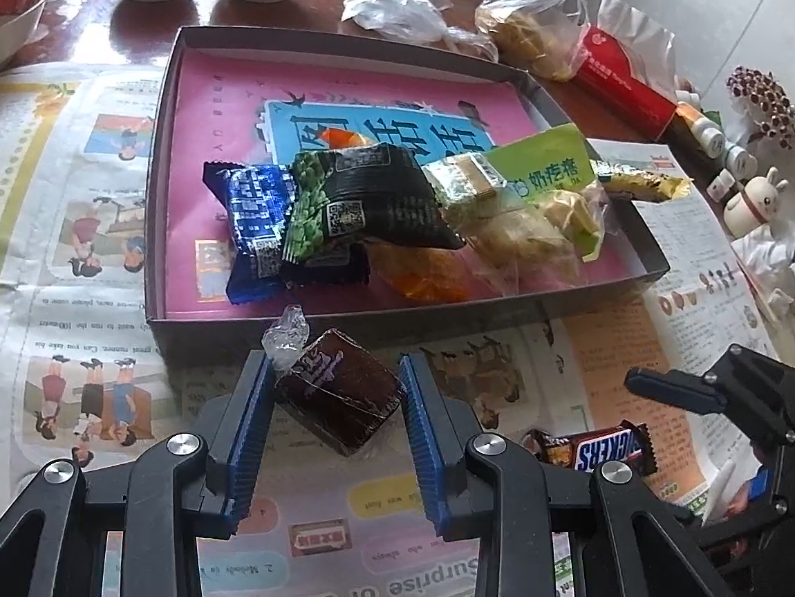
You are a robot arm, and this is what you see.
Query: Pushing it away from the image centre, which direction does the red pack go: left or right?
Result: right
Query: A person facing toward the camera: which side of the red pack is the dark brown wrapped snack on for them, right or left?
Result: right
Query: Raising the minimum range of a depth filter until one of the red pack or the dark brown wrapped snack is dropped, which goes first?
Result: the dark brown wrapped snack
